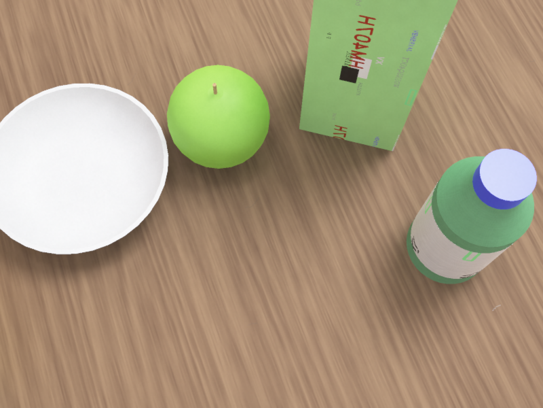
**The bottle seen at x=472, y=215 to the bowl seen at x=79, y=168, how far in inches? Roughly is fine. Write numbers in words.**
Eleven inches.

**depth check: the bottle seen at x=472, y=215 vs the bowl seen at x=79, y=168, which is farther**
The bowl.

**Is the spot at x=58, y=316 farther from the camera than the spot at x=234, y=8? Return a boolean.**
False

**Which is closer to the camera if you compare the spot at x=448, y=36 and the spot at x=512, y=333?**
The spot at x=512, y=333.

